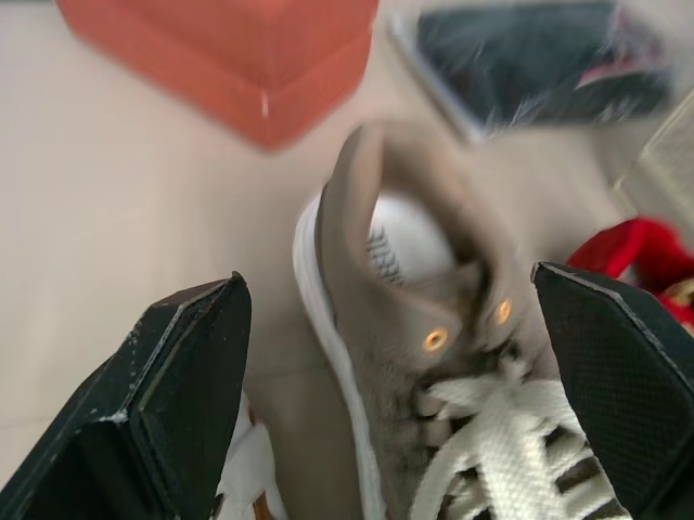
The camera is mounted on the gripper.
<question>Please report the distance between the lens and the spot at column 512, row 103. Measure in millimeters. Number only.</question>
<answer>293</answer>
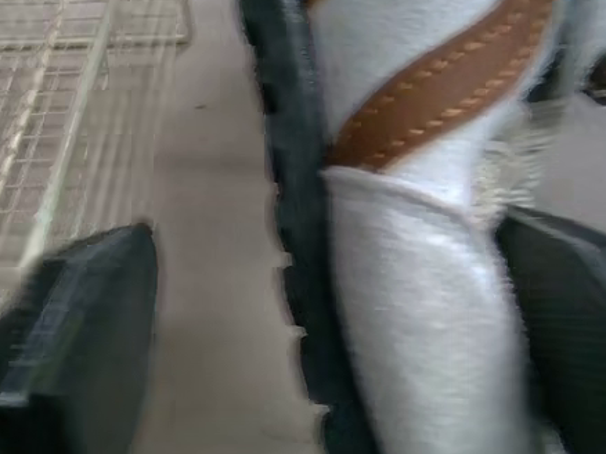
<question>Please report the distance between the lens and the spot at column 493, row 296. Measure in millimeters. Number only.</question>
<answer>73</answer>
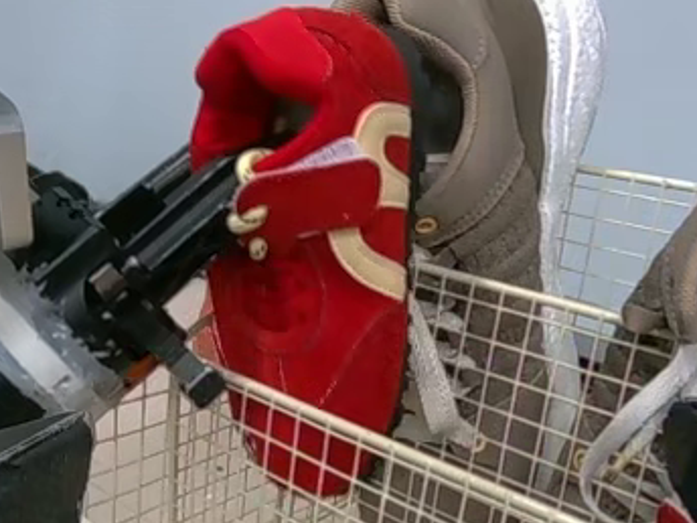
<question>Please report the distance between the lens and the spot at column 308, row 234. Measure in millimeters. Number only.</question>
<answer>227</answer>
